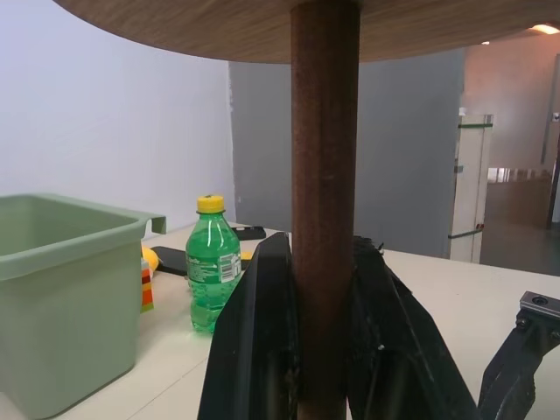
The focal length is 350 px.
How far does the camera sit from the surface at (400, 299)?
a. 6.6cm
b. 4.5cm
a

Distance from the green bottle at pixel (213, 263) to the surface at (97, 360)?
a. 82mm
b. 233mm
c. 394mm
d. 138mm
d

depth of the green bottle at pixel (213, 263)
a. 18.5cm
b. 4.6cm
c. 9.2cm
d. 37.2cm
d

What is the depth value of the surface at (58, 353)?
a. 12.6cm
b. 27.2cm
b

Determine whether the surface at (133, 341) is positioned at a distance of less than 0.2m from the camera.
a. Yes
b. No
b

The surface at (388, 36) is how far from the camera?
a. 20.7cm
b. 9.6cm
b

